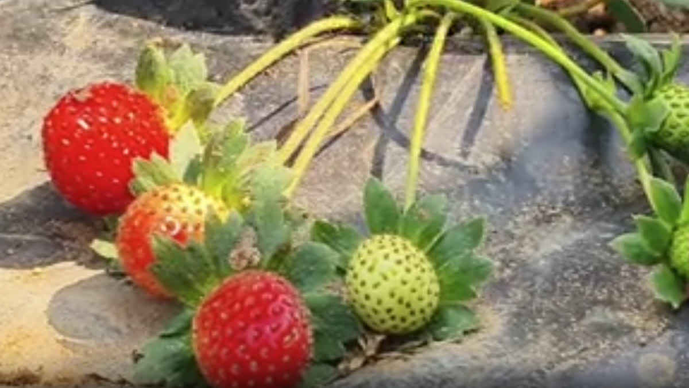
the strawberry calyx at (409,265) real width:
2 inches
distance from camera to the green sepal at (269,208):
31 inches
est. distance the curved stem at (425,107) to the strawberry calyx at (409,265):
3 inches
